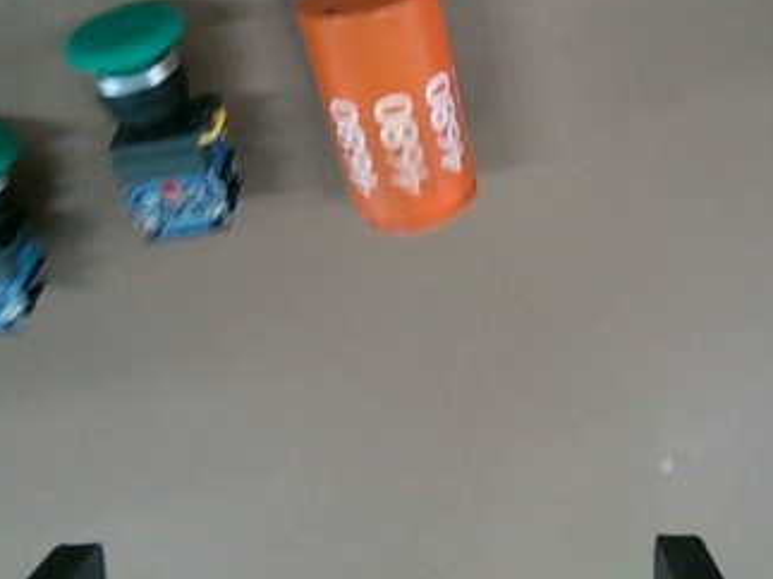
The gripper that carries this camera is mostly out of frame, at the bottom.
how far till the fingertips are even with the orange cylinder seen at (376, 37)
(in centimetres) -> 12.8
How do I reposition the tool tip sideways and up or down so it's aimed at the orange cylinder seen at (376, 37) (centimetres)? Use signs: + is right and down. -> [-1.1, -10.4]
